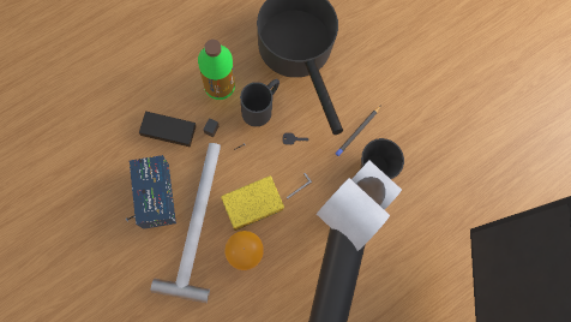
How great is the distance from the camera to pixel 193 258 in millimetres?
1142

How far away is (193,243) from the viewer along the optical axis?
1.14 meters

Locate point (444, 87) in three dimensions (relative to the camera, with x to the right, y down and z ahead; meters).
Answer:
(0.350, -0.164, 1.268)

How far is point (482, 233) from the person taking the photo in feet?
3.40

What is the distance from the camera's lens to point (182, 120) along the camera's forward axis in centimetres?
119.7

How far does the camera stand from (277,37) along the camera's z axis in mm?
1272

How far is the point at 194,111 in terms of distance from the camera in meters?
1.23

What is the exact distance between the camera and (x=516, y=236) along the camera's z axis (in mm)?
899

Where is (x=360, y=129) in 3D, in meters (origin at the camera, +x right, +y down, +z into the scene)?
(0.159, -0.068, 1.227)

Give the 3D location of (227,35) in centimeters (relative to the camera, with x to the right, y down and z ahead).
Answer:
(-13.1, -28.0, 127.2)

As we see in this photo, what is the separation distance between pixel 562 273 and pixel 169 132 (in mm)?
765

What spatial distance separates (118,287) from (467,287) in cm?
69.1

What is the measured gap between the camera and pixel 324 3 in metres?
1.21

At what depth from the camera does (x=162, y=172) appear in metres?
1.11
